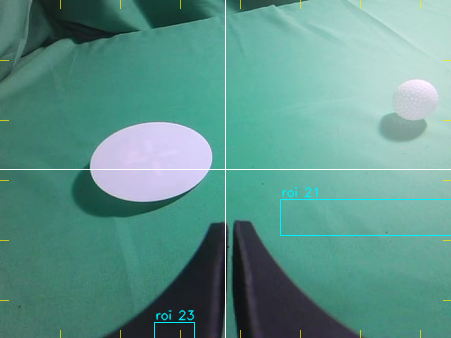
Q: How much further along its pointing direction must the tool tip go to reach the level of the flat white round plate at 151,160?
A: 8.7 inches
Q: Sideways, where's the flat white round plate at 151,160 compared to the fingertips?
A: left by 3.1 inches
